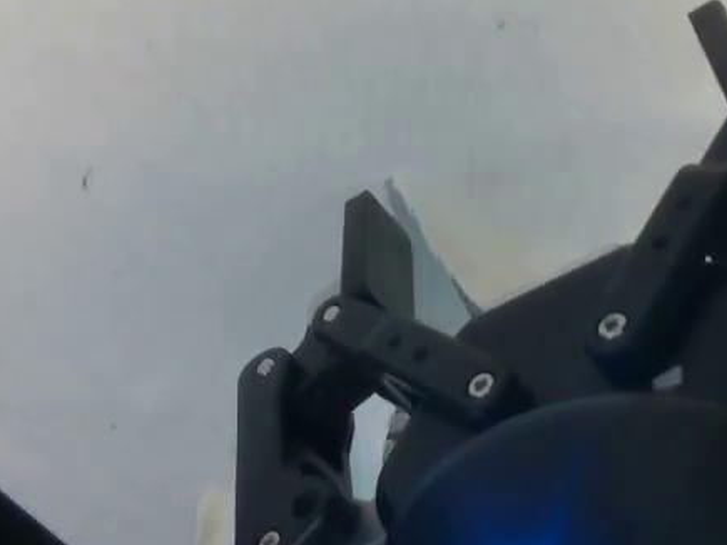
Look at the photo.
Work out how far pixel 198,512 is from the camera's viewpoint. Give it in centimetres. 74.0 cm
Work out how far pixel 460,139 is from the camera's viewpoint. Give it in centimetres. 48.7 cm
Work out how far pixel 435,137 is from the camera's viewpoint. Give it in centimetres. 48.8 cm
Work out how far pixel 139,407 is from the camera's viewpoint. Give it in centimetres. 65.6 cm
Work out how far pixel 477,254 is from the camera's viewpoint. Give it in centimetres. 53.2 cm
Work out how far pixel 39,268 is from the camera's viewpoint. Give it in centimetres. 57.3 cm
